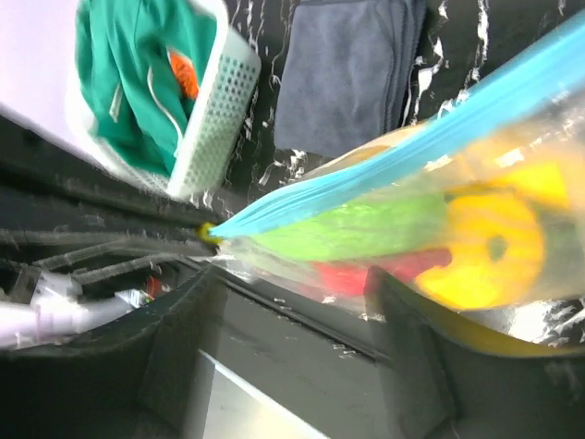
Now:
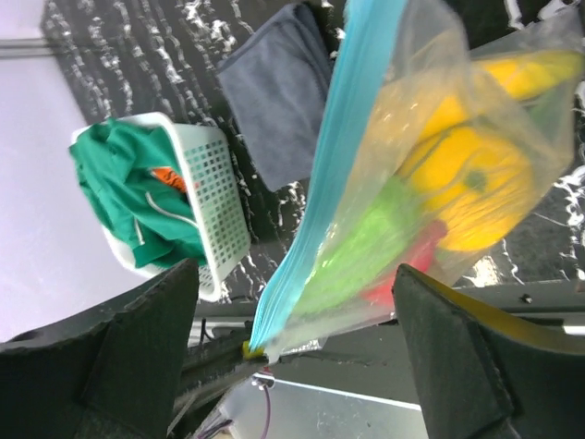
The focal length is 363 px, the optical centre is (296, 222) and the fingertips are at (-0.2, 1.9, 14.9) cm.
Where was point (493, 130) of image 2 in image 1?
[535, 221]
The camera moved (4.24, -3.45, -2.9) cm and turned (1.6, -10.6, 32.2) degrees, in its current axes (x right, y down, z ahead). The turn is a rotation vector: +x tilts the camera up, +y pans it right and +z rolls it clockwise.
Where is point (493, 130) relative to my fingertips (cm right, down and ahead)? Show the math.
Same point in image 1: (535, 221)
Lens distortion: small
With the camera's turn undone = (535, 221) rotated by (-1.6, 10.6, -32.2) degrees = (598, 65)
Disparity in x = 598 − 493 = 105 px
Pixels from centre = 598 − 296 = 302 px
Depth = (focal length × move right − pixels from centre × move ahead) ÷ disparity = (363 × 4.24 − 302 × (-2.9)) ÷ 105 = (1539.12 − (-875.8)) ÷ 105 = 2414.92 ÷ 105 = 23.0 cm
Right of the camera = (x − centre x) × depth ÷ focal length = (493 − 296) × 23.0 ÷ 363 = 12.5 cm
Down from the camera = (y − centre y) × depth ÷ focal length = (130 − 222) × 23.0 ÷ 363 = -5.8 cm
Offset = (right, down, depth) − fingertips = (12.5, -5.8, 23.0) − (-0.2, 1.9, 14.9) = (12.7, -7.7, 8.1) cm
Between the fingers? no
